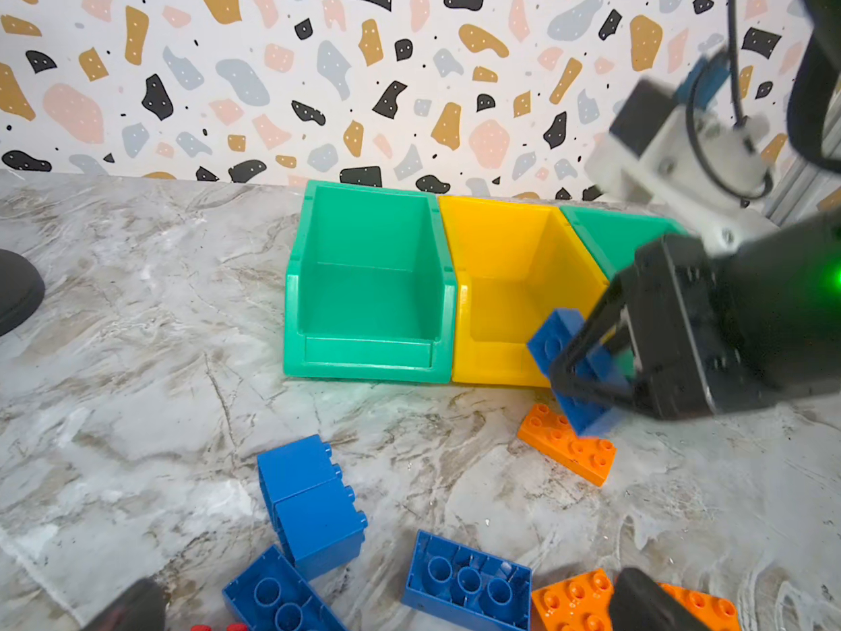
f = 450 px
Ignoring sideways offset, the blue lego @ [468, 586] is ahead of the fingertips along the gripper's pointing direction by 9.8 cm.
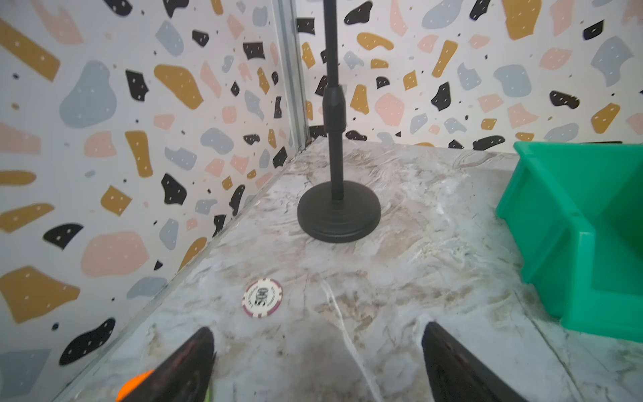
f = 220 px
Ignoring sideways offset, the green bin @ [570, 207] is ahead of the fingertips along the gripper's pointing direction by 10.1 cm.
